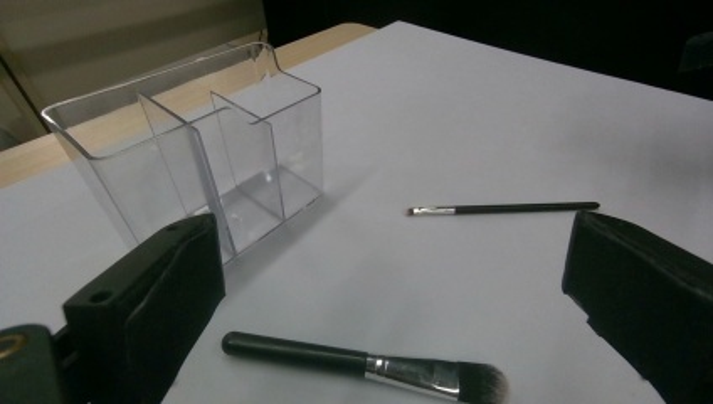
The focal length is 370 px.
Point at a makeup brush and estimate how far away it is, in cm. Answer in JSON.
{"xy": [466, 382], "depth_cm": 17.4}
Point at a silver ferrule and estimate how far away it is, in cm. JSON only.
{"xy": [426, 376], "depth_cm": 17.6}
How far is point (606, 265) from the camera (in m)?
0.067
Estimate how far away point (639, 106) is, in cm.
39.8
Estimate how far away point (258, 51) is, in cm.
23.4
